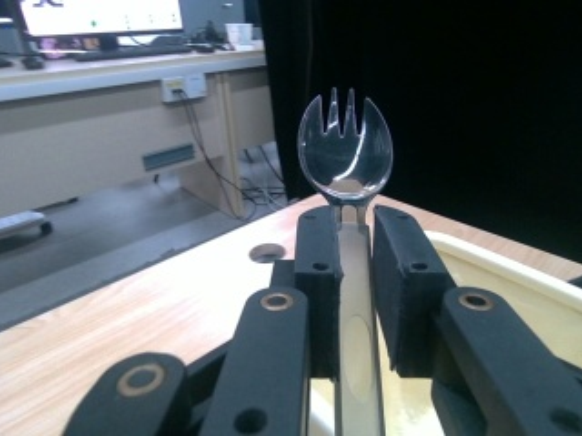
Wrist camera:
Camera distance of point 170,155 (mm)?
1632 mm.
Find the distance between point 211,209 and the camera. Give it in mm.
2048 mm.
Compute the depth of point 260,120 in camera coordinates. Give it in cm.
182.9 cm.
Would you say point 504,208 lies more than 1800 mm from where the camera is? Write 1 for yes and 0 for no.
0
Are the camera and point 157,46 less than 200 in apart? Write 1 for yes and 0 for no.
1
